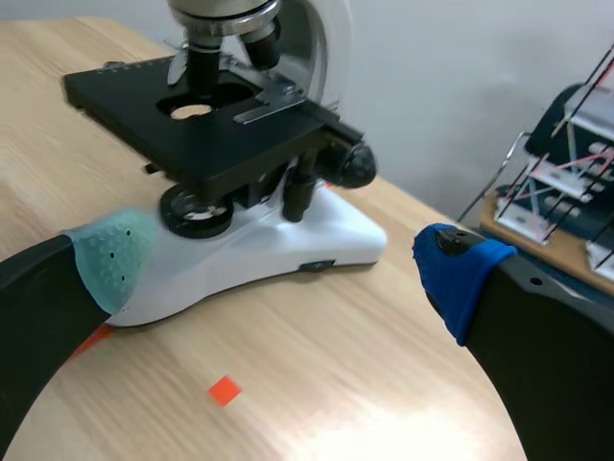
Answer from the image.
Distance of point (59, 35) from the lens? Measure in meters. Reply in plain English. The depth of point (59, 35) is 0.689 meters.
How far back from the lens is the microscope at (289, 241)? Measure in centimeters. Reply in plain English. The microscope at (289, 241) has a depth from the camera of 37.0 centimeters.
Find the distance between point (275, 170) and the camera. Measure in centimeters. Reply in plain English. From where the picture was taken, point (275, 170) is about 34.1 centimeters away.
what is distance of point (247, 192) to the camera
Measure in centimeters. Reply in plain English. Point (247, 192) has a depth from the camera of 34.0 centimeters.
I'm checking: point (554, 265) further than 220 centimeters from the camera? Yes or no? No.
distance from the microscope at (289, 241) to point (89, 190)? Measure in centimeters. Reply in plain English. The straight-line distance between the microscope at (289, 241) and point (89, 190) is 24.9 centimeters.
